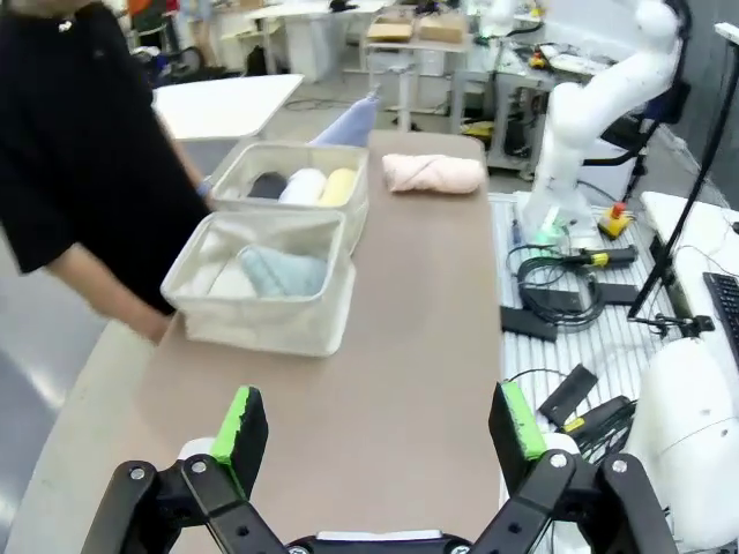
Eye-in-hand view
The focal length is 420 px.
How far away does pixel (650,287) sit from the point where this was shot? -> The depth is 70.4 centimetres.
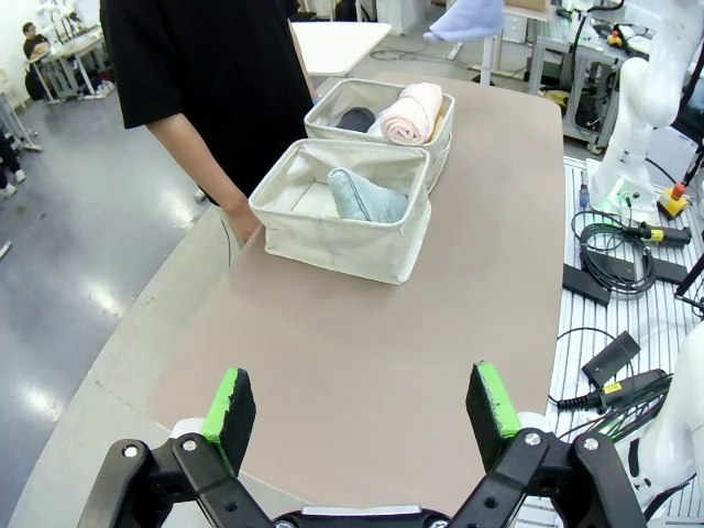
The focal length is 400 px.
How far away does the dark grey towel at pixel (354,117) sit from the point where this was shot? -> The depth is 88.9 centimetres.
